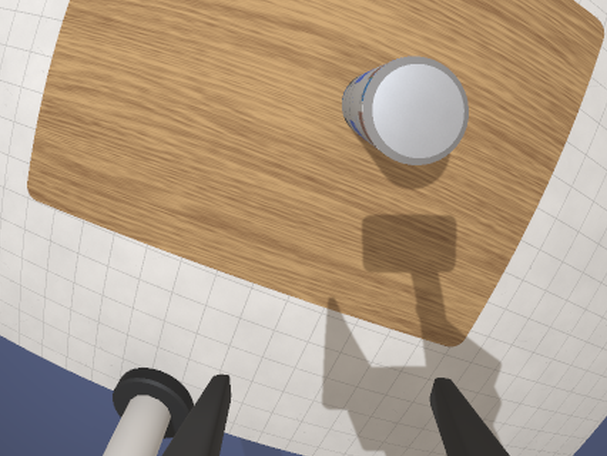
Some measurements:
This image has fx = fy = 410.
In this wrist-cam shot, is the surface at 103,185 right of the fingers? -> No.
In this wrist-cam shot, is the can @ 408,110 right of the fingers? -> Yes.
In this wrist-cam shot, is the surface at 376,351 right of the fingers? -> Yes.
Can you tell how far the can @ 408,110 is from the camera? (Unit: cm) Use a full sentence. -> The can @ 408,110 is at a depth of 17.9 cm.
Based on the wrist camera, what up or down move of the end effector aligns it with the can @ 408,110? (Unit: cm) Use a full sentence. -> To line the gripper up with the can @ 408,110 in its own frame, it must move 6.5 cm up.
